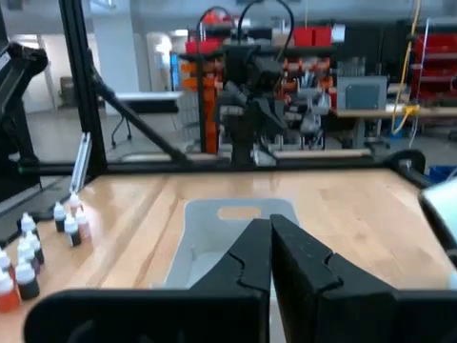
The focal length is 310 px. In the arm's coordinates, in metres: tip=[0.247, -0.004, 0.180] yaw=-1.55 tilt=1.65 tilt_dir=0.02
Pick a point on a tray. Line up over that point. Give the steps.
Tray: pixel (204, 234)
Going straight down, the gripper lands: below the picture
Gap right in the picture: about -0.063 m
Gap up in the picture: about 0.281 m
Picture right, in the arm's axes = (cos(yaw), sin(yaw)) = (cos(-1.55), sin(-1.55)) = (0.021, -1.000)
Picture up, in the arm's axes = (-sin(yaw), cos(yaw)) = (1.000, 0.021)
Move = gap right * picture right + gap up * picture up = -0.063 * (0.021, -1.000) + 0.281 * (1.000, 0.021) = (0.280, 0.069) m
Target = tip + move = (0.247, -0.004) + (0.280, 0.069) = (0.527, 0.065) m
Distance to move = sqrt(0.280^2 + 0.069^2) = 0.288 m
Lined up to begin with (within 0.02 m)? 0.288 >= 0.02, so no
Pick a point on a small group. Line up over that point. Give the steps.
Small group: pixel (29, 257)
Going straight down, the gripper lands: below the picture
Gap right in the picture: about -0.280 m
Gap up in the picture: about 0.241 m
Picture right, in the arm's axes = (cos(yaw), sin(yaw)) = (cos(-1.55), sin(-1.55)) = (0.021, -1.000)
Picture up, in the arm's axes = (-sin(yaw), cos(yaw)) = (1.000, 0.021)
Move = gap right * picture right + gap up * picture up = -0.280 * (0.021, -1.000) + 0.241 * (1.000, 0.021) = (0.235, 0.285) m
Target = tip + move = (0.247, -0.004) + (0.235, 0.285) = (0.482, 0.281) m
Distance to move = sqrt(0.235^2 + 0.285^2) = 0.369 m
Lined up to begin with (within 0.02 m)? 0.369 >= 0.02, so no
